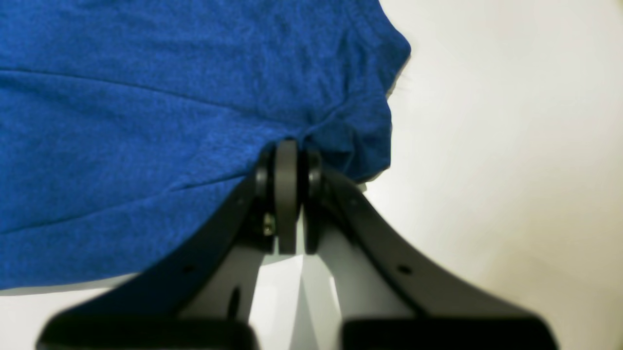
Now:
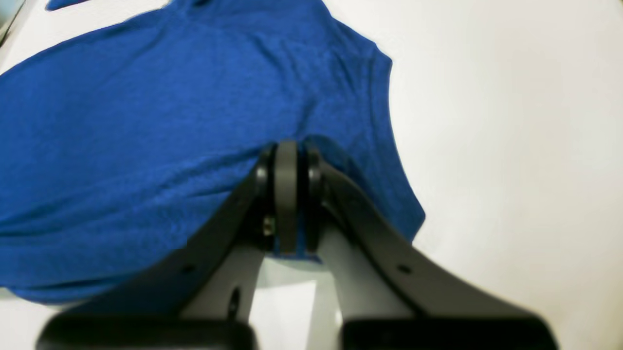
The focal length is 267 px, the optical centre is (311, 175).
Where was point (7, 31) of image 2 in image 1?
out of view
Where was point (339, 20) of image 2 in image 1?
out of view
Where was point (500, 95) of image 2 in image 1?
out of view
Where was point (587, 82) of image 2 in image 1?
out of view
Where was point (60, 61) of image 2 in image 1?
out of view
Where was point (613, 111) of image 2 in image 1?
out of view
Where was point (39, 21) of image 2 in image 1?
out of view
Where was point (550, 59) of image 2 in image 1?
out of view
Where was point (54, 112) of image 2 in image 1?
out of view
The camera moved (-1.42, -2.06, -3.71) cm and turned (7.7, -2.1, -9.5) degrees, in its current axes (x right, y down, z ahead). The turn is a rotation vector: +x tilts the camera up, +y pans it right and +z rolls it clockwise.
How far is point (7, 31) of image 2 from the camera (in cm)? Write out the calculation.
Match in image 1: out of view, so can't triangulate
Depth ≈ 47.1 cm
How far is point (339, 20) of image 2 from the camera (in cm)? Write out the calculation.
Match in image 1: out of view, so can't triangulate
Depth ≈ 33.3 cm
